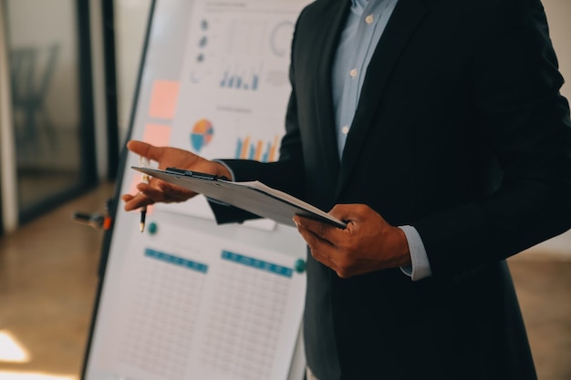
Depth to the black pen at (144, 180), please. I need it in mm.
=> 1366 mm
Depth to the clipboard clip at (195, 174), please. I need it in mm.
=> 1157 mm
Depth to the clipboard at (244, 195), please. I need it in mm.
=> 1155 mm
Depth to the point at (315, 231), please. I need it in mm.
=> 1126 mm
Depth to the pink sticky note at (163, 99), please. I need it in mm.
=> 2005 mm
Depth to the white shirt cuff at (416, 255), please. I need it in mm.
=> 1155 mm
